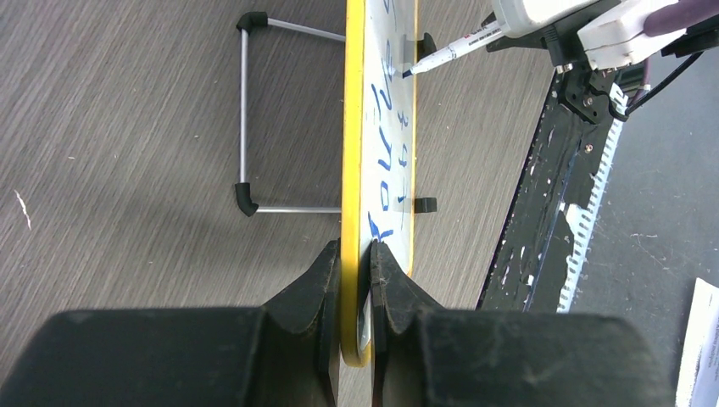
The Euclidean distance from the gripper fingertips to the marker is 15.8cm.
